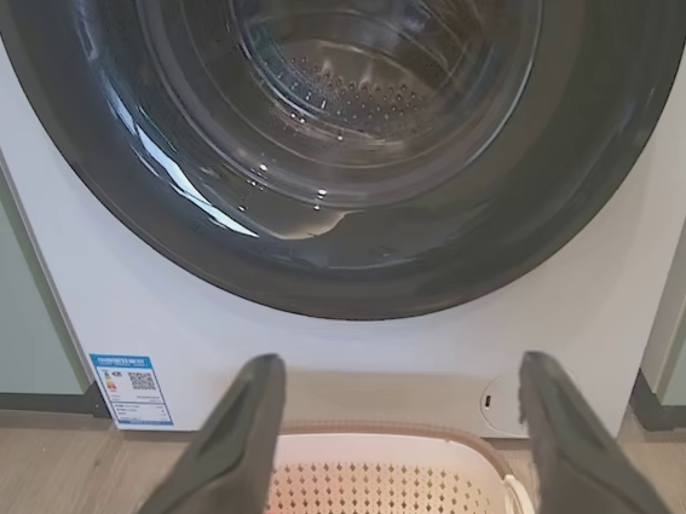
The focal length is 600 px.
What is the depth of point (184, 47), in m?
0.47
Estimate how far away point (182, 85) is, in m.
0.49
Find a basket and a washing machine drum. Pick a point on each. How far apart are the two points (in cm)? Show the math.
Basket: at (409, 495), depth ≈ 59.6 cm
Washing machine drum: at (345, 68), depth ≈ 48.5 cm
Offset across the image ≈ 38.7 cm
Depth offset = 59.6 − 48.5 = 11.1 cm
Distance = √(offset across the image² + depth offset²) = √(38.7² + 11.1²) = 40.3 cm
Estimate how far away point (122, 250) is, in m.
0.57
